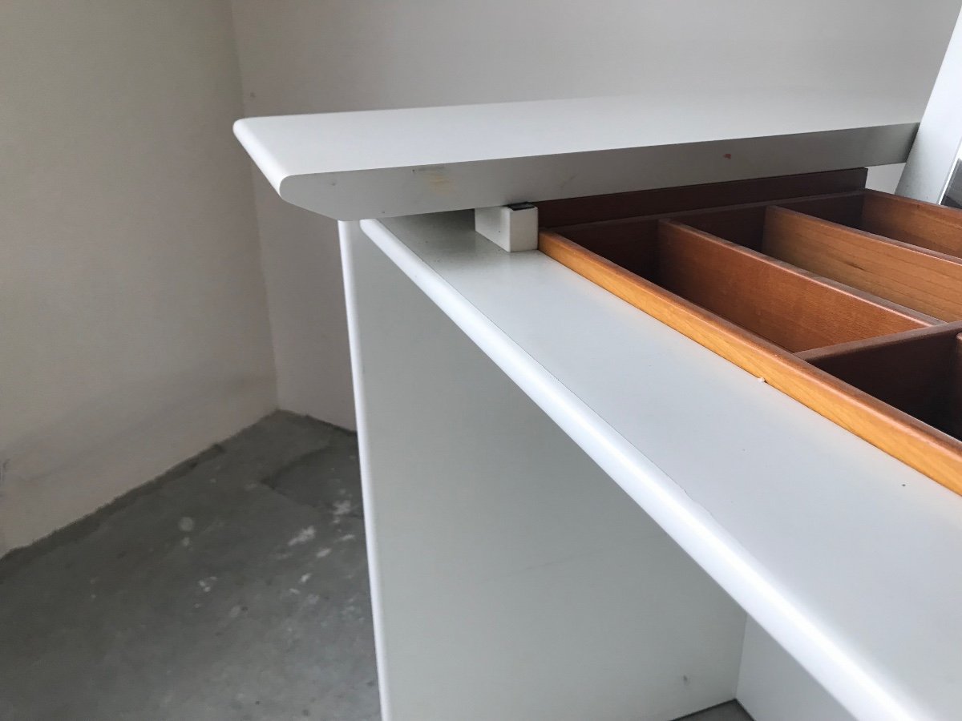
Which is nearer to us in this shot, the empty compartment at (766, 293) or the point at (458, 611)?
The empty compartment at (766, 293).
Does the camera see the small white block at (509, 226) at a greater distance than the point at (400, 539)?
No.
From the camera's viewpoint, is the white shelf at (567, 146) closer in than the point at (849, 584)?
No.
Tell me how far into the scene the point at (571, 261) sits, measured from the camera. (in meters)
0.845 m.
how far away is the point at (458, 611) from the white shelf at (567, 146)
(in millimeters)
529 mm.
